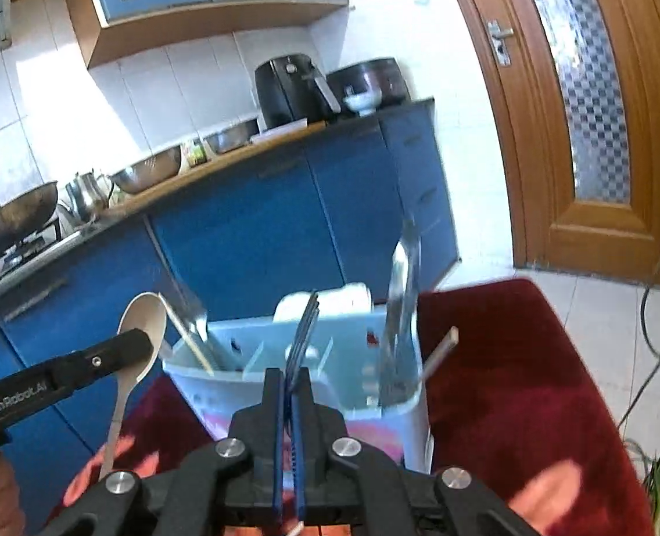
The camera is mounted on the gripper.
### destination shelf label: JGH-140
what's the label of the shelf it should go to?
JGH-140

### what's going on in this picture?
a black gripper is in front of a light blue container of utensils on a dark red cloth, in a kitchen with blue cabinets and a wooden door.

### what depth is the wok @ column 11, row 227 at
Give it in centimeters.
55.9 cm

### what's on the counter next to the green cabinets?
the cabinets are blue, not green

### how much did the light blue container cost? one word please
unknown

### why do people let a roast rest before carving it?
resting helps the meat hold onto its juices when it's cut.

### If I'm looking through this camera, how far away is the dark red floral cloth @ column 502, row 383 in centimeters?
31.6 cm

